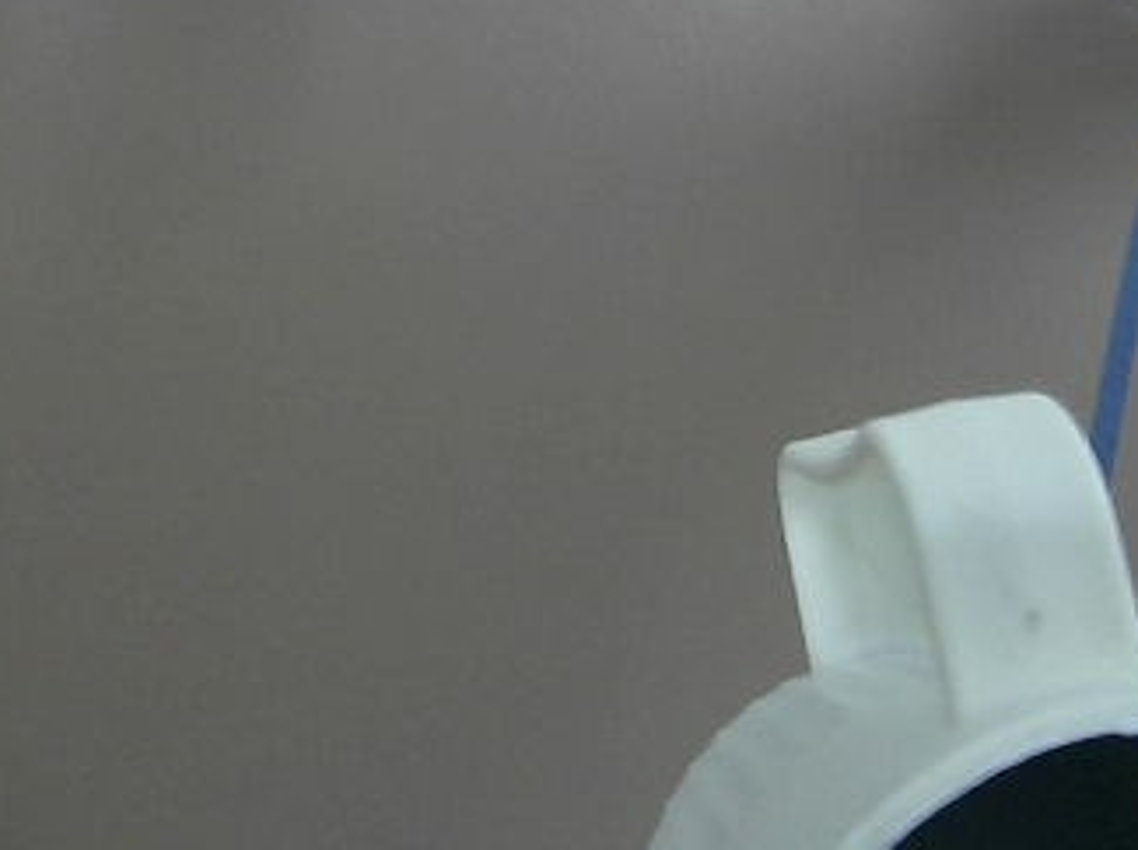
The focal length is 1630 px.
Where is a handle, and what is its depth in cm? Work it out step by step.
Pixel: (957, 547)
Opposite edges: (926, 411), (992, 716)
Size in pixels = √((992 - 926)² + (716 - 411)²) = 312 px
Physical size ≈ 2.9 cm
Depth = focal length · physical size / size in pixels = 1630 · 2.9 / 312 = 15.2 cm
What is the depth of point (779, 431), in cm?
44.3
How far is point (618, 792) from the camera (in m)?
0.42
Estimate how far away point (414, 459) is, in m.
0.41
